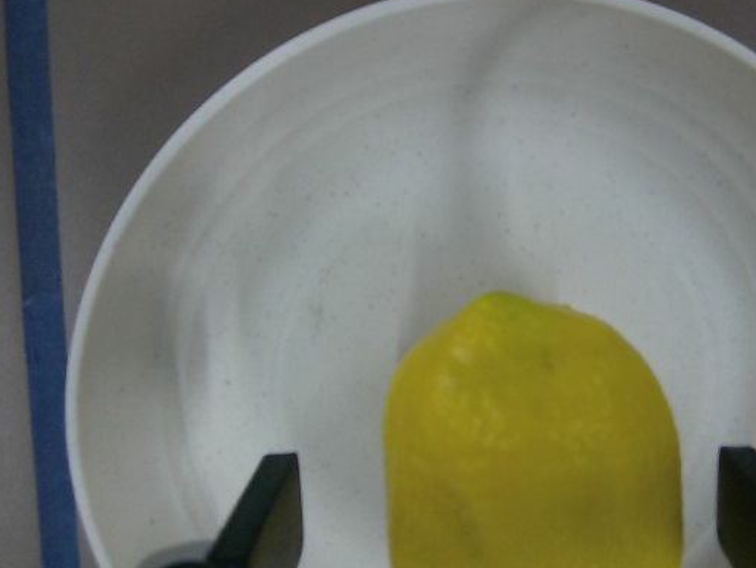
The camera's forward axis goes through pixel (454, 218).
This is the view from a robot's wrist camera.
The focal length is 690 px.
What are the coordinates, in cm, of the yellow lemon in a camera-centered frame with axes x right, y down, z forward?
(1.4, 4.1, 12.0)
